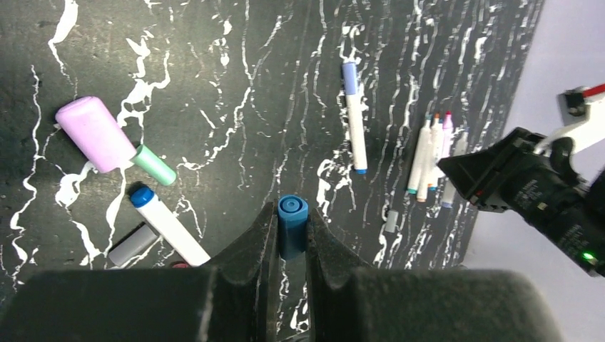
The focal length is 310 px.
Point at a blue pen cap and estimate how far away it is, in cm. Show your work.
Position in the image: (292, 229)
Edges: (292, 194), (292, 257)
Apparent size = 257 - 194 = 63 px
Physical size ≈ 2.7 cm
Depth = focal length × physical size / apparent size = 310 × 2.7 / 63 = 13.3 cm
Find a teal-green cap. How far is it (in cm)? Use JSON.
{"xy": [155, 164], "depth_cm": 20.2}
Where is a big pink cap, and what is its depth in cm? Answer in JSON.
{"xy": [95, 132], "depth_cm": 16.7}
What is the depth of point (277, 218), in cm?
12.4
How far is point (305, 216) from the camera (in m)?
0.12
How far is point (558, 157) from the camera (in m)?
0.31
